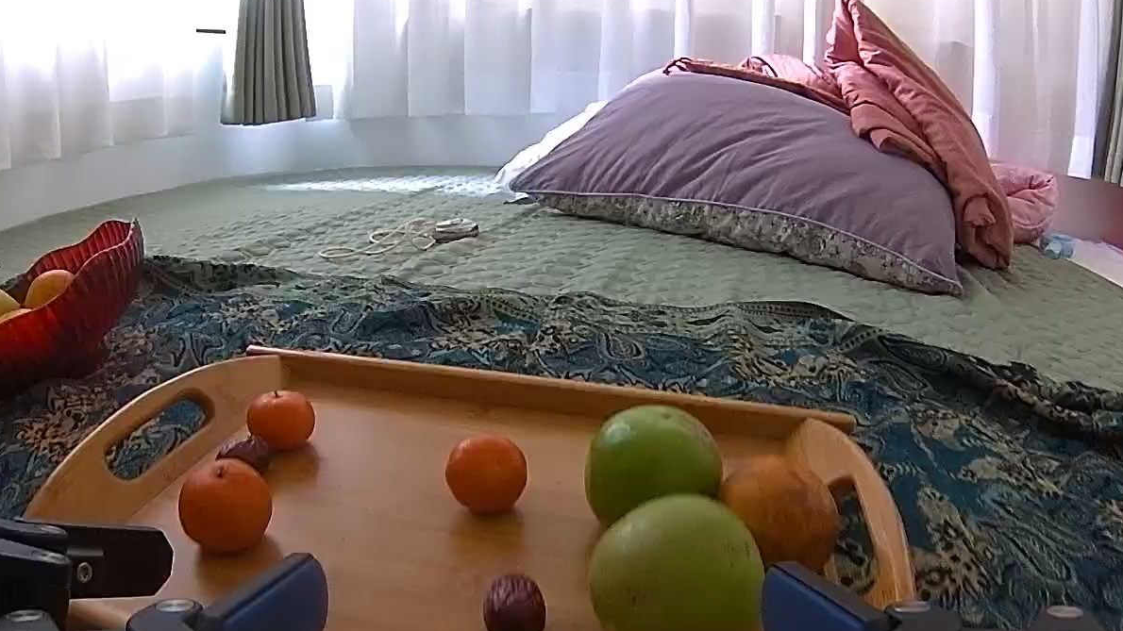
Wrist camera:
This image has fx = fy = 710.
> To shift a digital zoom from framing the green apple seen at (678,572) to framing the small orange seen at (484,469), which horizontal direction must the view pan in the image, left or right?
Left.
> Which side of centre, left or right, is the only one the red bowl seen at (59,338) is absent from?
Right.
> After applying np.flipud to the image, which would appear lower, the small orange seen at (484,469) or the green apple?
The small orange.
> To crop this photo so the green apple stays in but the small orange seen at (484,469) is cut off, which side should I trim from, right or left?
Left.
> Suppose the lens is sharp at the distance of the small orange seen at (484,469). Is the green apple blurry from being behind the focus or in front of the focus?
In front of the focus.
